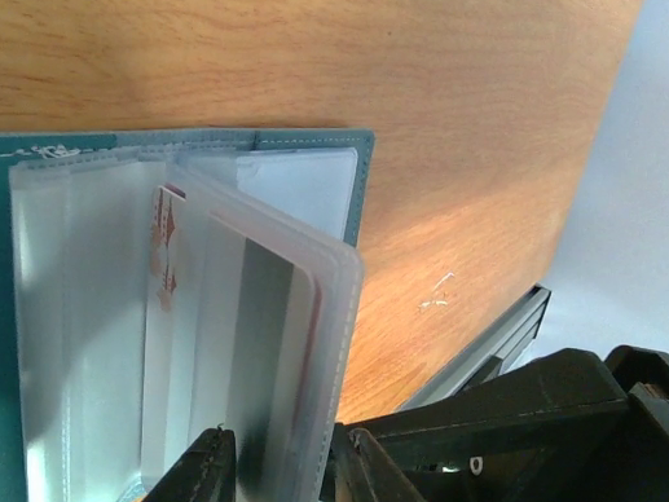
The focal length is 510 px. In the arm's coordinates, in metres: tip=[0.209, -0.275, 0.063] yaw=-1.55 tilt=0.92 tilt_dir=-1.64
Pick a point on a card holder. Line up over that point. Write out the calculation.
Card holder: at (185, 309)
Spot straight below the gripper: (286, 456)
Gap right in the picture: about 0.009 m (measured parallel to the ground, though from here the point appears left of the landing spot)
Gap up in the picture: about 0.013 m
Picture right, in the arm's axes = (cos(yaw), sin(yaw)) = (cos(-1.55), sin(-1.55)) = (0.021, -1.000)
Picture up, in the arm's axes = (-sin(yaw), cos(yaw)) = (1.000, 0.021)
Move = gap right * picture right + gap up * picture up = 0.009 * (0.021, -1.000) + 0.013 * (1.000, 0.021) = (0.013, -0.009) m
Target = tip + move = (0.209, -0.275) + (0.013, -0.009) = (0.222, -0.284) m
Length of the move = sqrt(0.013^2 + (-0.009)^2) = 0.016 m
Lined up to begin with (within 0.02 m)? 0.016 < 0.02, so yes
